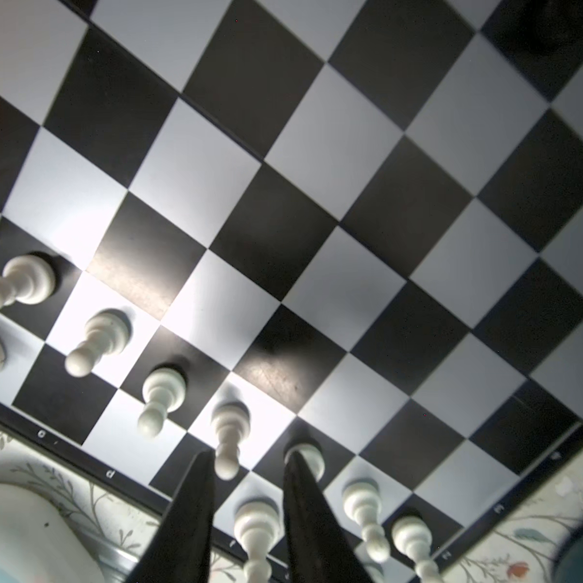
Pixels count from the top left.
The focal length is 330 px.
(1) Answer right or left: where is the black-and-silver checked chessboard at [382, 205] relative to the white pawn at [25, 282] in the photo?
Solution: Right.
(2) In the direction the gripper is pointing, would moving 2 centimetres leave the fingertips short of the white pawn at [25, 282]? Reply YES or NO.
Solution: YES.
